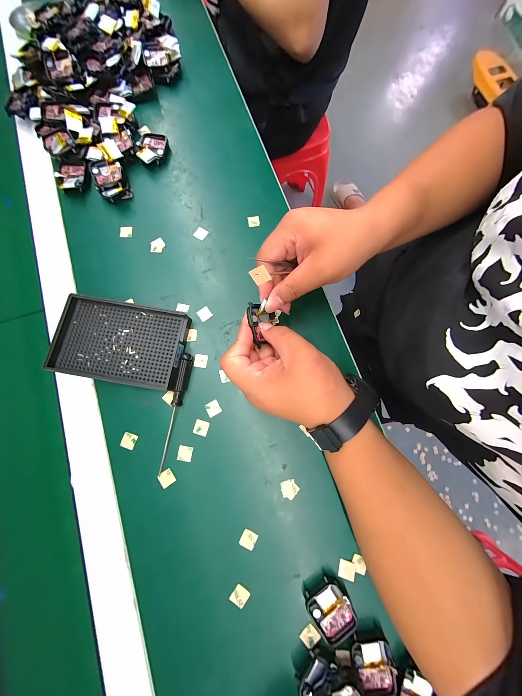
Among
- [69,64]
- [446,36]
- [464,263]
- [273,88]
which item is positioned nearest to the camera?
[464,263]

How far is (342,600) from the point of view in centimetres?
21.5

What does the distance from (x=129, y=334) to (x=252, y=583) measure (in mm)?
293

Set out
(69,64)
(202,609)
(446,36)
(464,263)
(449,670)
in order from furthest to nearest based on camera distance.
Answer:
(446,36) → (69,64) → (464,263) → (202,609) → (449,670)

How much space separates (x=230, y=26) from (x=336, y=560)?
0.940m

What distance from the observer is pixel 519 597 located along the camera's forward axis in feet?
0.490

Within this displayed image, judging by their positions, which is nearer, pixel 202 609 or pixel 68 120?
pixel 202 609

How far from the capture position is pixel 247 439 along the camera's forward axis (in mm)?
250

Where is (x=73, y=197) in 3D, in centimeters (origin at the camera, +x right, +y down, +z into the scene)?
(-25.5, -20.4, 30.3)

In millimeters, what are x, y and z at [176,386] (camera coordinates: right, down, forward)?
(-94, 42, 248)

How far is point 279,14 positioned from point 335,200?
0.872m

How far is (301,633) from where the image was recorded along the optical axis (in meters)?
0.216

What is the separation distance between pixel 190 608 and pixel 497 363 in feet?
1.187

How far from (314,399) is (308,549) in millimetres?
171

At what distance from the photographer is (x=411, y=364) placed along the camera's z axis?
0.777ft

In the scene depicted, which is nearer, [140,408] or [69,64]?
[140,408]

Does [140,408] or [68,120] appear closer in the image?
[140,408]

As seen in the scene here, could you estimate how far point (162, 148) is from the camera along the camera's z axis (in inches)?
12.54

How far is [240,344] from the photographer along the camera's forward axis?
20.9 cm

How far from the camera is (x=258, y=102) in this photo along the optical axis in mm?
530

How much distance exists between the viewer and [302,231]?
0.196 metres

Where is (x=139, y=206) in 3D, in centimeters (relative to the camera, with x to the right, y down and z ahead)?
(-16.8, -19.6, 30.9)

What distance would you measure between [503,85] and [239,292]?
1.968 m
